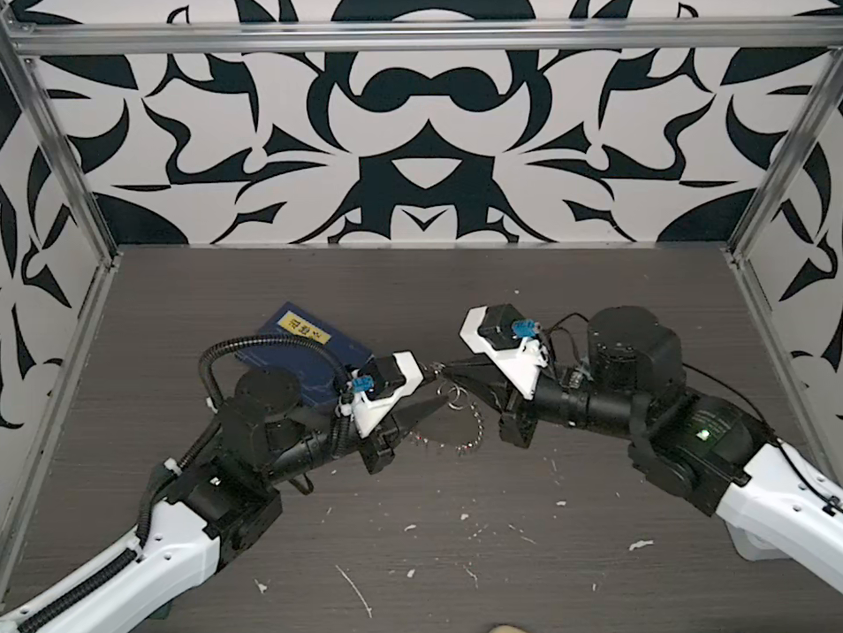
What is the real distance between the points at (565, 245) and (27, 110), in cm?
92.3
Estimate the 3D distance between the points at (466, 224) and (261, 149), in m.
0.393
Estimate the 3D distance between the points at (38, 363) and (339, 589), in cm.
60.1
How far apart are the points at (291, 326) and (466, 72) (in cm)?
48.2
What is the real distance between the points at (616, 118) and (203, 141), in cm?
67.4
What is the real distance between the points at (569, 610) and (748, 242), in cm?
77.9
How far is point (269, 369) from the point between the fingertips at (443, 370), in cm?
18.7
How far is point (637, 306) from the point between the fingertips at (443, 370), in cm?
21.1
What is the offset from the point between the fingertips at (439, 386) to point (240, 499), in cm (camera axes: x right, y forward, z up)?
-17.9, -12.5, -8.3
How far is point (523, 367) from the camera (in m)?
0.615
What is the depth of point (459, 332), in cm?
58.6
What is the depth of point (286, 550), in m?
0.884
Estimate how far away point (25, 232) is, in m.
1.028
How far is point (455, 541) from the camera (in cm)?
89.6
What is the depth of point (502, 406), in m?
0.642
